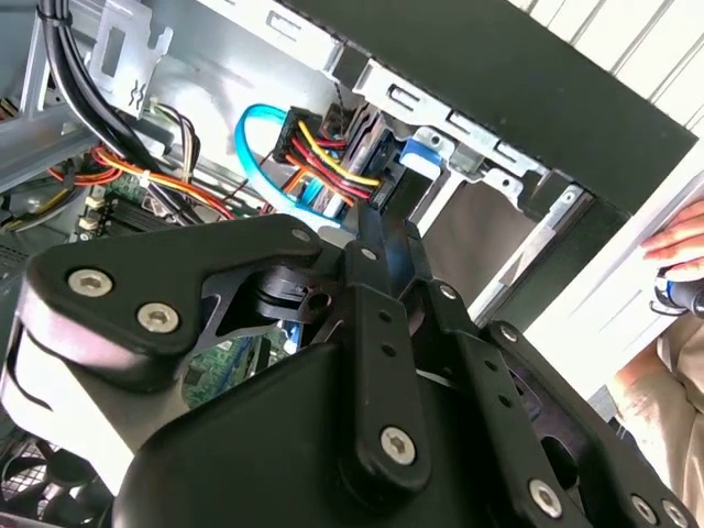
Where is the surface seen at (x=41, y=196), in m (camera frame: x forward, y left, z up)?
(0.332, 0.239, 0.050)

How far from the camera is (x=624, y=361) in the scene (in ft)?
1.44

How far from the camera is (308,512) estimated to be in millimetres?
57

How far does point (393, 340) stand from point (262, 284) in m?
0.04

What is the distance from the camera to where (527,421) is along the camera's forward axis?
8.2 centimetres

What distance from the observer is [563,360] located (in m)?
0.44

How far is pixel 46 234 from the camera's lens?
349 mm

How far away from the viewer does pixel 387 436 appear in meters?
0.07

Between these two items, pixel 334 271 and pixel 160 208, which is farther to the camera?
pixel 160 208

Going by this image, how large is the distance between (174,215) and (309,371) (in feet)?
0.74

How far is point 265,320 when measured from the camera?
0.11m

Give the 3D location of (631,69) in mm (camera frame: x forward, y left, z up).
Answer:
(313, -204, 139)

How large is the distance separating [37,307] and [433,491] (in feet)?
0.22

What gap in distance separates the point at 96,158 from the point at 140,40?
0.07 m

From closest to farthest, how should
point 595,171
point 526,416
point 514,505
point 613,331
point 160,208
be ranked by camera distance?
point 514,505
point 526,416
point 595,171
point 160,208
point 613,331

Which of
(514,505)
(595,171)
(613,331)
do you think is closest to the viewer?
(514,505)

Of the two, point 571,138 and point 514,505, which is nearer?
point 514,505

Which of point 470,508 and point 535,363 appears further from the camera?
point 535,363

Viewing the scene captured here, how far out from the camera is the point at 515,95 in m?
0.15

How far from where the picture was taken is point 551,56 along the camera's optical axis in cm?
14.4

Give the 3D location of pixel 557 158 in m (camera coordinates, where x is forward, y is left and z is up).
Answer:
(0.161, -0.076, 0.038)

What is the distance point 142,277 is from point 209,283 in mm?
13
